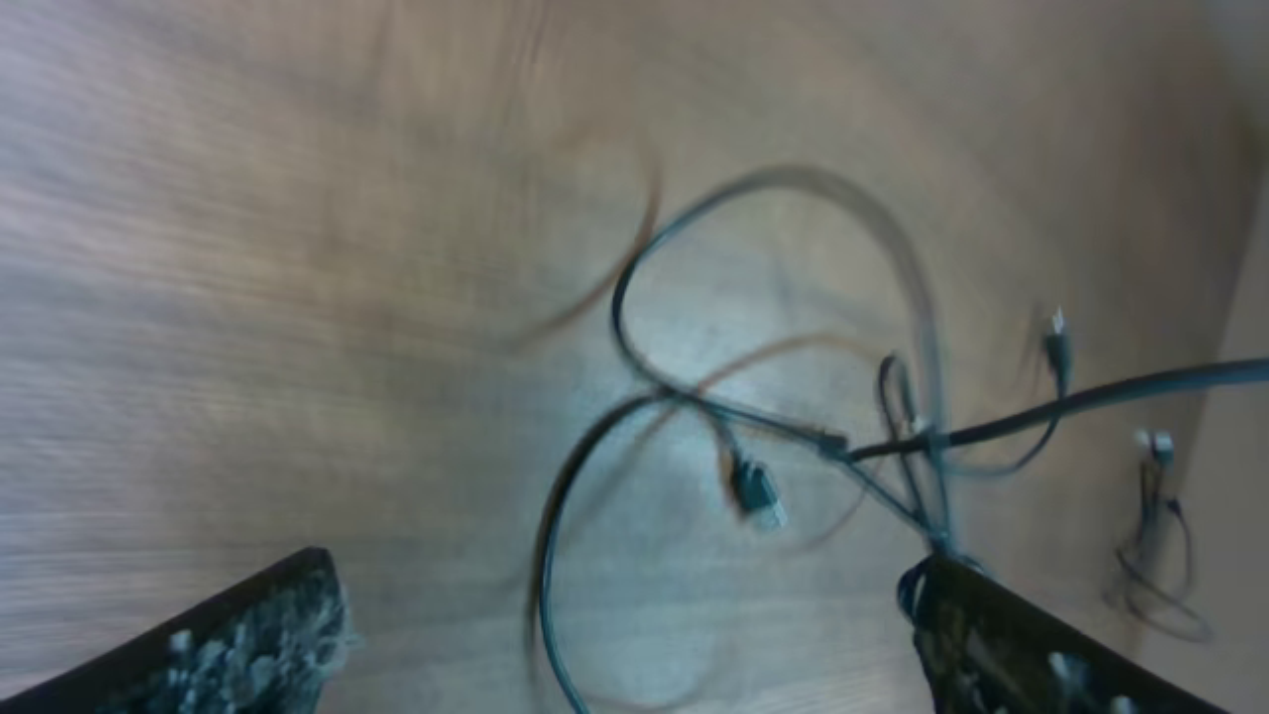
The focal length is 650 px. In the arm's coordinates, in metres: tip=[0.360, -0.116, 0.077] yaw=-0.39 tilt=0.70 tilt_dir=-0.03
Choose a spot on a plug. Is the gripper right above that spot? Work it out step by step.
Plug: pixel (756, 494)
Spot straight below the gripper: (406, 420)
Error right in the picture: about 0.140 m
Error up in the picture: about -0.060 m
Picture right, in the arm's axes = (cos(yaw), sin(yaw)) = (cos(-0.39), sin(-0.39)) = (0.925, -0.380)
Picture up, in the arm's axes = (-sin(yaw), cos(yaw)) = (0.380, 0.925)
Move = error right * picture right + error up * picture up = 0.140 * (0.925, -0.380) + (-0.060) * (0.380, 0.925) = (0.107, -0.109) m
Target = tip + move = (0.360, -0.116) + (0.107, -0.109) = (0.467, -0.225) m
Distance to move = sqrt(0.107^2 + (-0.109)^2) = 0.153 m
Lined up (within 0.02 m)? 0.153 >= 0.02, so no
